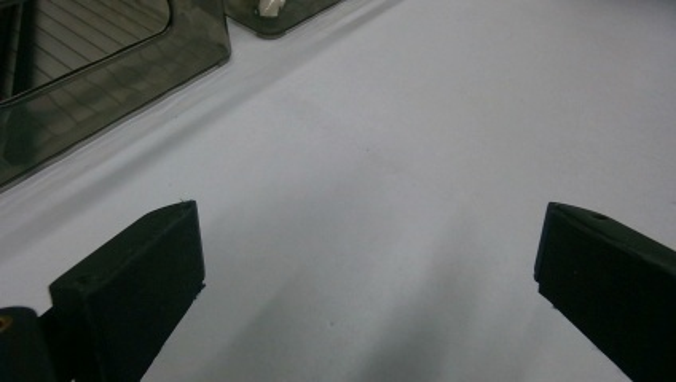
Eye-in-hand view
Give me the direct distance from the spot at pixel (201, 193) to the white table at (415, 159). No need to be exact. 4 in.
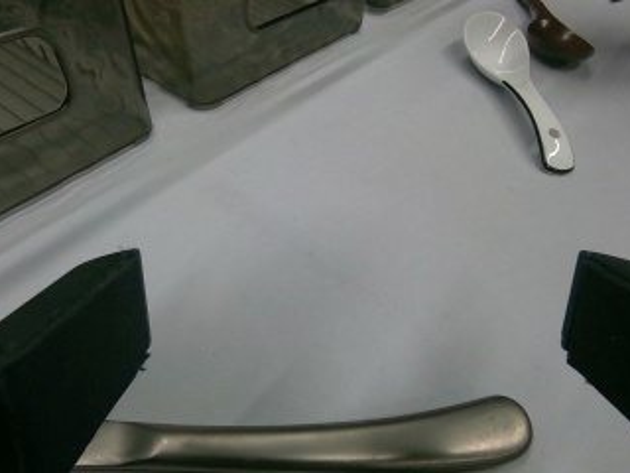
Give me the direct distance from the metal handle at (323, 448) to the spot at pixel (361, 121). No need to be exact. 6 in.
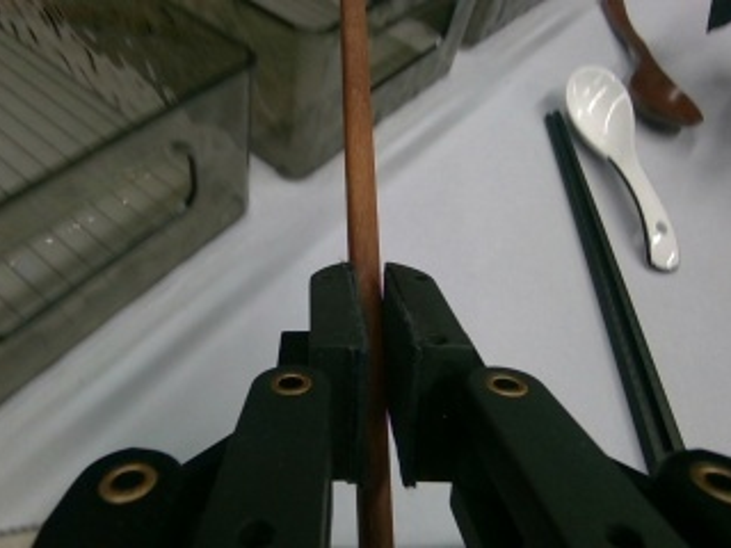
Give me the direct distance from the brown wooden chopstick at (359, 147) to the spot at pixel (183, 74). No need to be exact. 5 in.
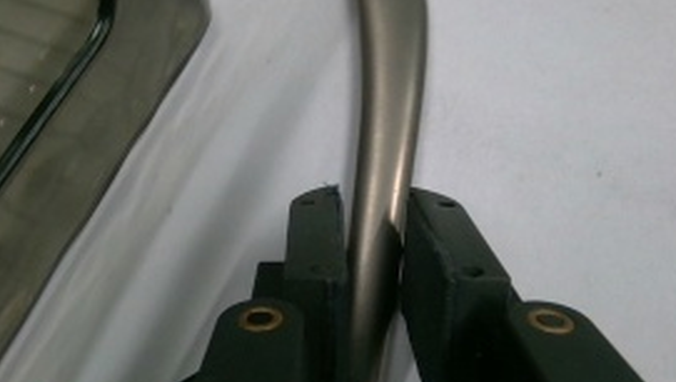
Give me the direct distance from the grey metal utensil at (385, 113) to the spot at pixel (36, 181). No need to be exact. 3 in.
